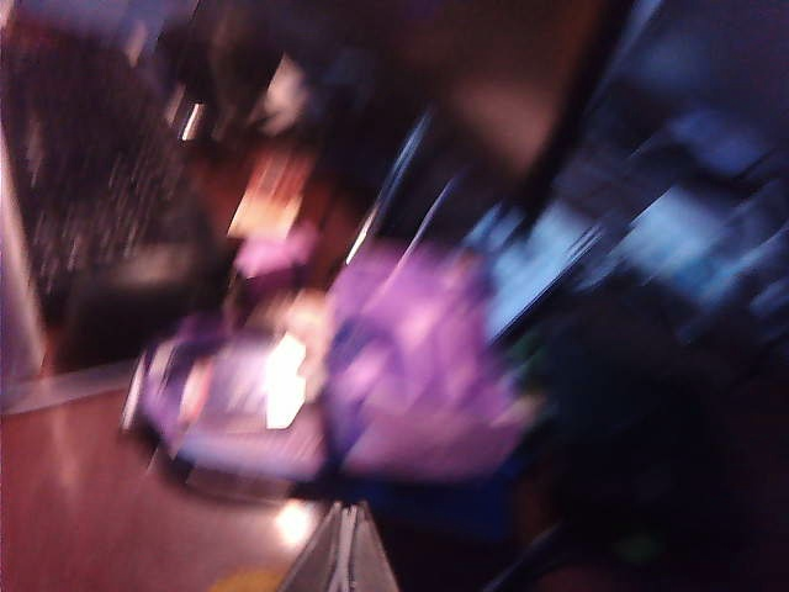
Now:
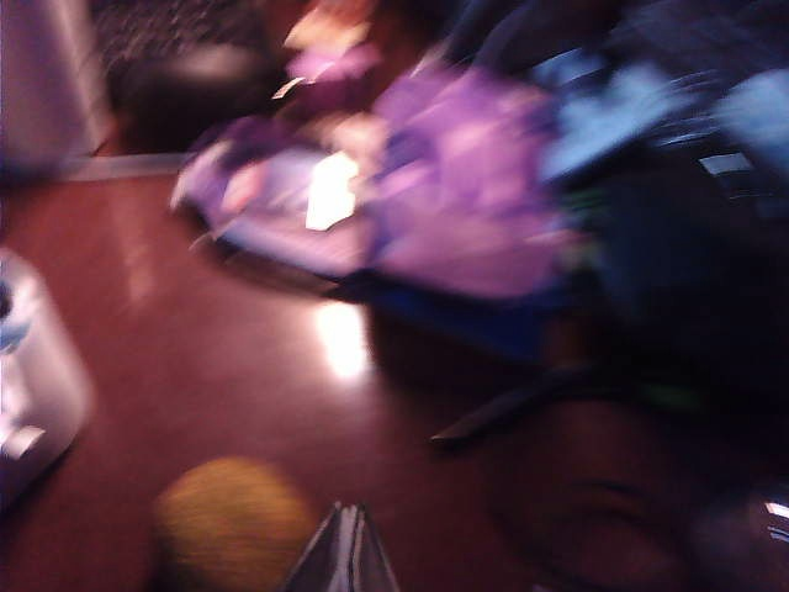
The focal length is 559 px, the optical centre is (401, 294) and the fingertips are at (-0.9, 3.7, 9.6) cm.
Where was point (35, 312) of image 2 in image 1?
out of view
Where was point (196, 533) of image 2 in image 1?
out of view
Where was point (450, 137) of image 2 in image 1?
[406, 326]
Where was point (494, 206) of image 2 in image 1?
[457, 392]
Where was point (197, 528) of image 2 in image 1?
out of view
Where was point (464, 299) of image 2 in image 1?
[431, 484]
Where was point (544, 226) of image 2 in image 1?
[503, 400]
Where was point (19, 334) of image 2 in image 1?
out of view
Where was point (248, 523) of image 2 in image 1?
out of view
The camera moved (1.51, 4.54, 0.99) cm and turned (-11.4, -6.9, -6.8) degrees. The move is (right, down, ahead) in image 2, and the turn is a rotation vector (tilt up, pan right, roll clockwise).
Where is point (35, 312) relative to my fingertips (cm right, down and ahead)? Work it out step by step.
Same point in image 1: out of view, so can't triangulate
Depth: about 20.6 cm
Right of the camera = (x - centre x) * depth / focal length = (35 - 401) * 20.6 / 559 = -13.5 cm
Down from the camera = (y - centre y) * depth / focal length = (312 - 294) * 20.6 / 559 = 0.7 cm
Offset = (right, down, depth) - fingertips = (-13.5, 0.7, 20.6) - (-0.9, 3.7, 9.6) = (-12.6, -3.0, 11.0) cm
Between the fingers? no
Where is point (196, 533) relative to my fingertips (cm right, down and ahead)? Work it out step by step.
Same point in image 1: out of view, so can't triangulate
Depth: about 20.7 cm
Right of the camera = (x - centre x) * depth / focal length = (196 - 401) * 20.7 / 559 = -7.6 cm
Down from the camera = (y - centre y) * depth / focal length = (533 - 294) * 20.7 / 559 = 8.9 cm
Offset = (right, down, depth) - fingertips = (-7.6, 8.9, 20.7) - (-0.9, 3.7, 9.6) = (-6.7, 5.2, 11.1) cm
Between the fingers? no
